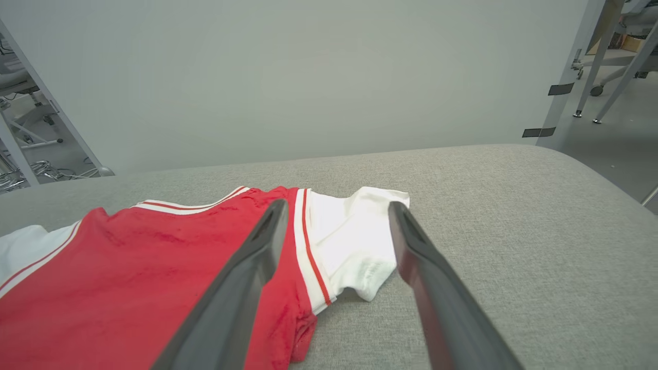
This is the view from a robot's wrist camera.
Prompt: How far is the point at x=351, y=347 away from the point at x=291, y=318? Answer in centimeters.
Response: They're about 4.5cm apart.

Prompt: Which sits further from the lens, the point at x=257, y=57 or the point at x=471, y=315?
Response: I'd go with the point at x=257, y=57.

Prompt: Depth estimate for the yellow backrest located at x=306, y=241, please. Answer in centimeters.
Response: There isn't a yellow backrest in this view.

